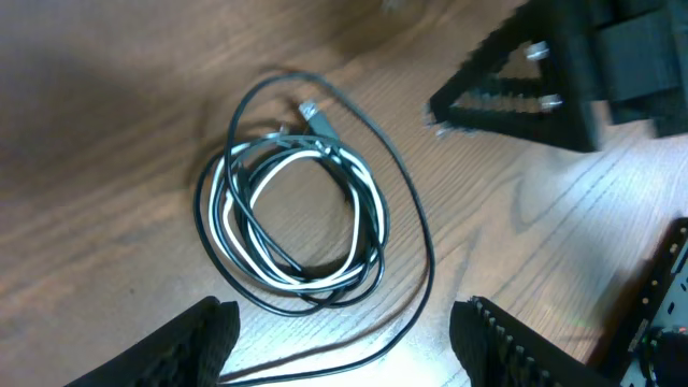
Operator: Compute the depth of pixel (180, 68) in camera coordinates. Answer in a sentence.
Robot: The z-distance from the camera to pixel (180, 68) is 26.6 cm.
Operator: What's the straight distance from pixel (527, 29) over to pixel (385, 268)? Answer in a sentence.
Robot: Pixel (527, 29) and pixel (385, 268) are 21.4 cm apart.
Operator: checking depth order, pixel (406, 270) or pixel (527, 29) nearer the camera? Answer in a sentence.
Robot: Out of pixel (406, 270) and pixel (527, 29), closest to the camera is pixel (527, 29).
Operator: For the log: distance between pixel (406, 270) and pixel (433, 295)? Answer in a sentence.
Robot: The actual distance between pixel (406, 270) and pixel (433, 295) is close to 3.5 cm.
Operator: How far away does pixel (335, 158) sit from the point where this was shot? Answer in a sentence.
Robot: In camera coordinates, pixel (335, 158) has a depth of 28.1 cm.
